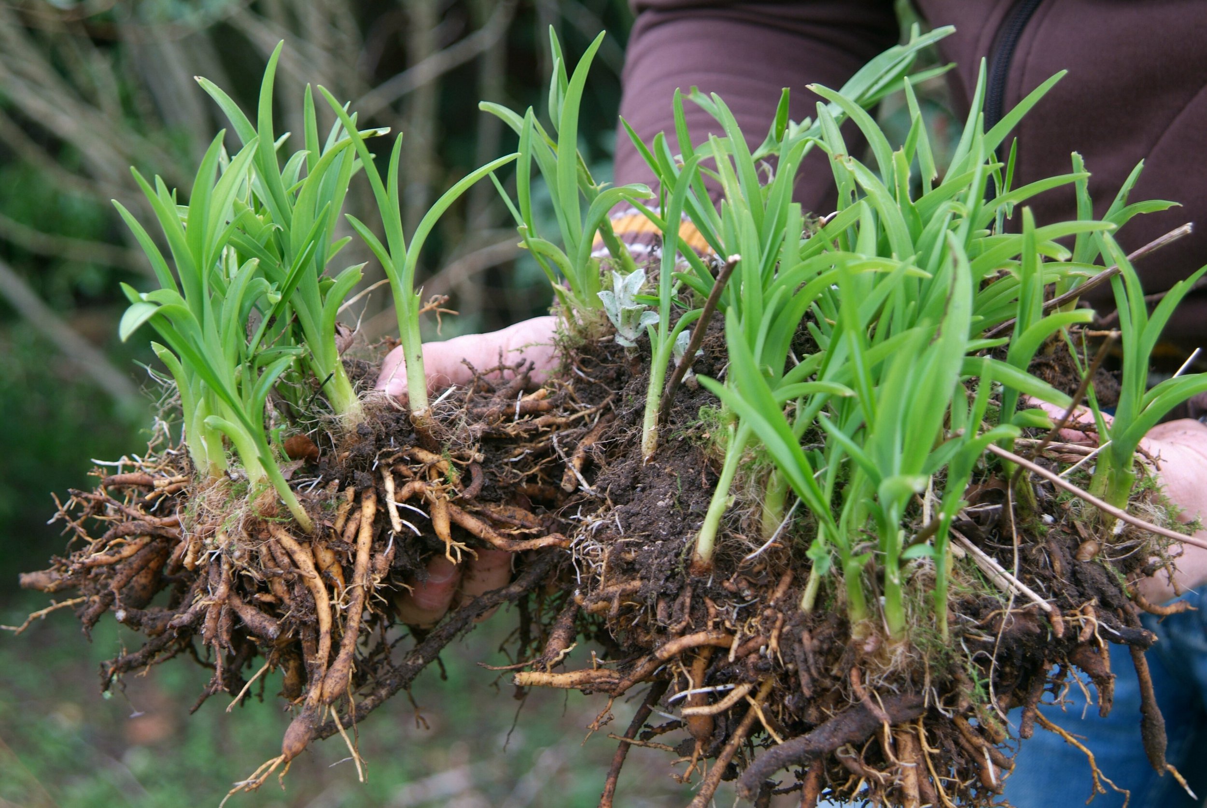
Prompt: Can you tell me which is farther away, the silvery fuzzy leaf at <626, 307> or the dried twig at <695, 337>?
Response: It would be the silvery fuzzy leaf.

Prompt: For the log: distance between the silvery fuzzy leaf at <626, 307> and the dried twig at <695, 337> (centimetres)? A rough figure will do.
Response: My estimate is 6 cm.

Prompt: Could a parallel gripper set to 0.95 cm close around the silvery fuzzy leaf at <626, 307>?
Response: No

